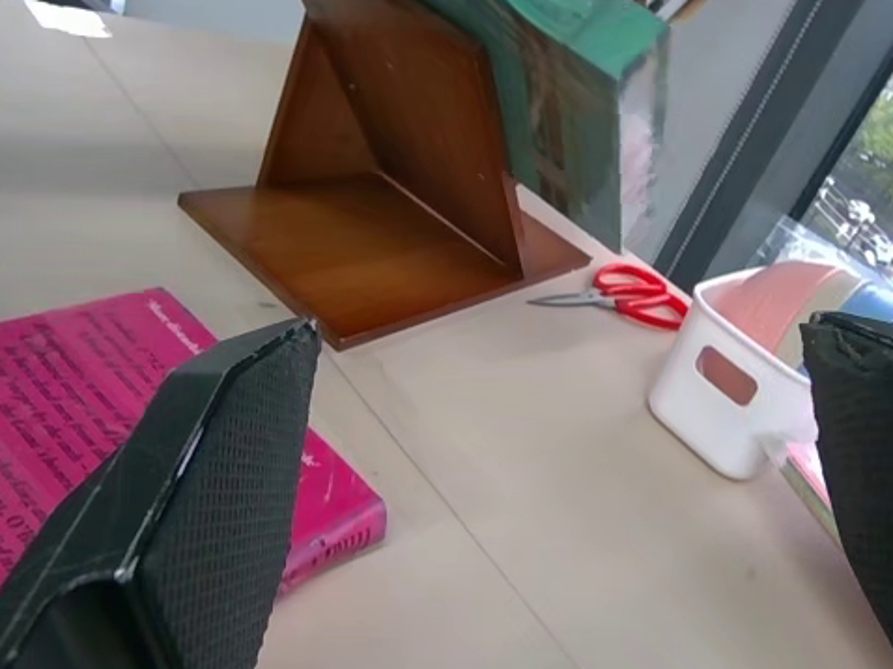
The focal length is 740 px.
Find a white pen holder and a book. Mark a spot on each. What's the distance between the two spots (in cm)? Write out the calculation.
White pen holder: at (729, 398), depth ≈ 43.2 cm
Book: at (19, 404), depth ≈ 26.6 cm
Difference in the image plane ≈ 31.4 cm
Depth difference = 43.2 - 26.6 = 16.6 cm
Total distance = √(difference in the image plane² + depth difference²) = √(31.4² + 16.6²) = 35.5 cm
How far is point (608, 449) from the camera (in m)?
0.438
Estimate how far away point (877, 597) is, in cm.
8.2
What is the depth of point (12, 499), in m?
0.233
